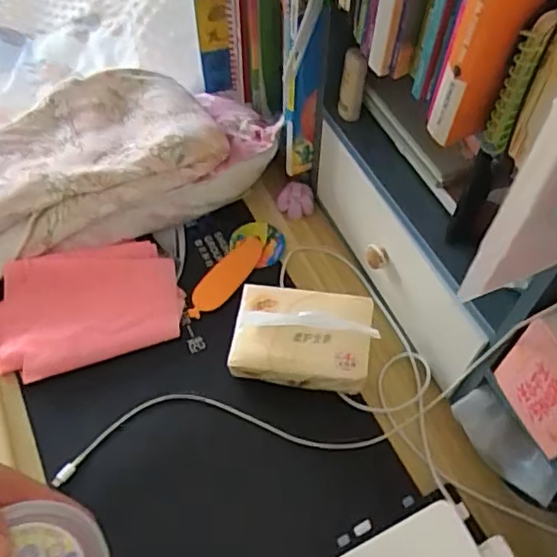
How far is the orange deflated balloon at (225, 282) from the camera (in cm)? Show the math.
Opposite edges: (260, 240), (189, 316)
Actual span ≈ 11.9 cm
Span in the image = √((260 - 189)² + (316 - 240)²) = 104 px
Focal length ≈ 600 px
Distance from the camera = focal length · actual span / span in the image = 600 · 11.9 / 104 = 68.7 cm
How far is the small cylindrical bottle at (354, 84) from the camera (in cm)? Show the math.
Opposite edges: (358, 47), (346, 121)
Actual span ≈ 7.5 cm
Span in the image = √((358 - 346)² + (121 - 47)²) = 75 px
Distance from the camera = focal length · actual span / span in the image = 600 · 7.5 / 75 = 60.0 cm
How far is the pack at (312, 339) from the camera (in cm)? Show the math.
Opposite edges: (235, 322), (380, 338)
Actual span ≈ 14.6 cm
Span in the image = √((380 - 235)² + (338 - 322)²) = 146 px
Distance from the camera = focal length · actual span / span in the image = 600 · 14.6 / 146 = 60.0 cm
